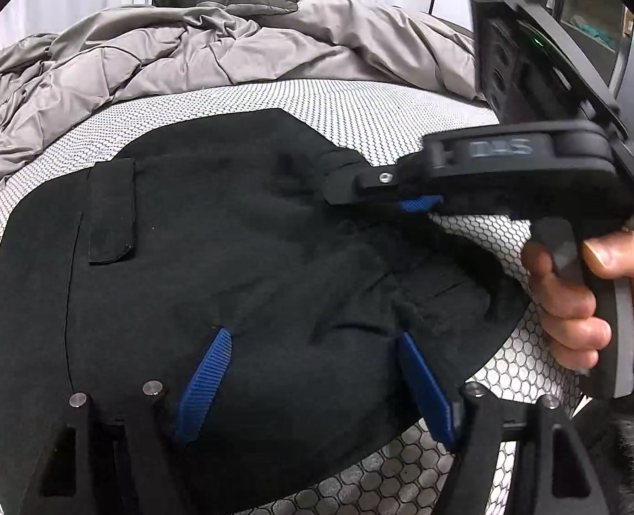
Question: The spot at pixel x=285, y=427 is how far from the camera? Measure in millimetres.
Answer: 102 millimetres

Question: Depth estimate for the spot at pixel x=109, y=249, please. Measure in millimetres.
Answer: 143 millimetres

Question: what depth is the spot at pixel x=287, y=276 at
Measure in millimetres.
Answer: 149 millimetres

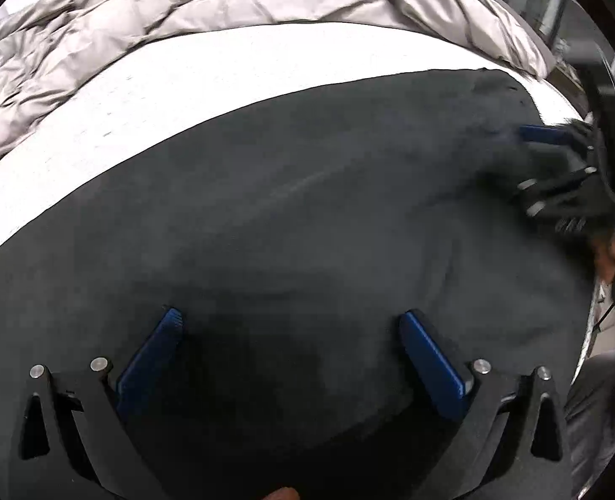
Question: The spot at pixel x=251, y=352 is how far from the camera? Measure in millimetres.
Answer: 109 millimetres

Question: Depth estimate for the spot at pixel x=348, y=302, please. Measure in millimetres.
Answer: 122 millimetres

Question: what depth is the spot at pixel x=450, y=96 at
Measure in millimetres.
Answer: 183 millimetres

